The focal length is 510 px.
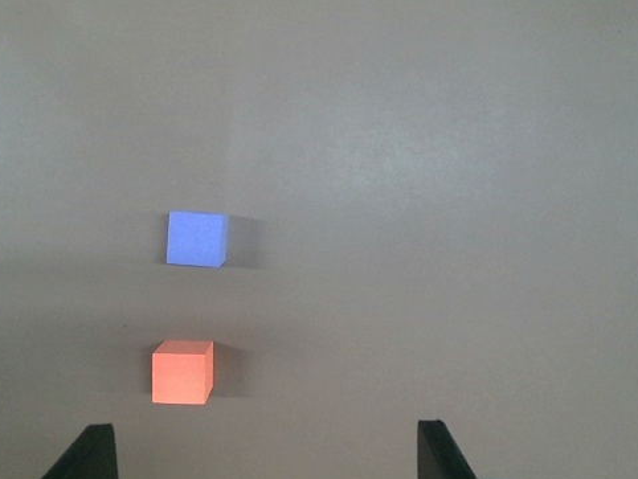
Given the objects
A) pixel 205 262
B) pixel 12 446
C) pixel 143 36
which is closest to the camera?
pixel 205 262

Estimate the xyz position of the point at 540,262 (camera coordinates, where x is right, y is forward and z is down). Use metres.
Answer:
(0.280, 0.656, 0.029)

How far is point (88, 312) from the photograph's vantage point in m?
0.642

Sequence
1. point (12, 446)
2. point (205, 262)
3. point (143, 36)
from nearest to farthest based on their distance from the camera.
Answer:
point (205, 262)
point (143, 36)
point (12, 446)

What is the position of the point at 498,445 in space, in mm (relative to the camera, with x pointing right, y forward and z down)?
(235, 676, 271)

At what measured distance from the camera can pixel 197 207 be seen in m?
0.635

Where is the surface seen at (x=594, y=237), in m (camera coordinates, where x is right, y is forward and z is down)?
(0.348, 0.655, -0.002)

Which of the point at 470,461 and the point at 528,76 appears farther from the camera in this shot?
the point at 470,461

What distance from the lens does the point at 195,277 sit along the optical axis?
0.643m

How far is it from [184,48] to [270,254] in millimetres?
273

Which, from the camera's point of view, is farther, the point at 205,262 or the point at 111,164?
the point at 111,164

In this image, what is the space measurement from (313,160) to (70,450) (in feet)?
1.736

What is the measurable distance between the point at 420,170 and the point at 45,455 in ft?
2.010

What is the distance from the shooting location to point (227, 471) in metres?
0.667

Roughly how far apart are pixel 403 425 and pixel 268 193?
348 millimetres

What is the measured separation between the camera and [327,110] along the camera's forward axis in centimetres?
63.0

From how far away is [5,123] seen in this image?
2.027 ft

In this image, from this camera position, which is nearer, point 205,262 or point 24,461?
point 205,262

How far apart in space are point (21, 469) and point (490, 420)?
2.041 feet

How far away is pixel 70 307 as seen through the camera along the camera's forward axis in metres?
0.641

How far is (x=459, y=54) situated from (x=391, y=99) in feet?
0.326

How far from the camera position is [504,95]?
0.636m

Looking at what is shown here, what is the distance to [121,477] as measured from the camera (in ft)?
2.176
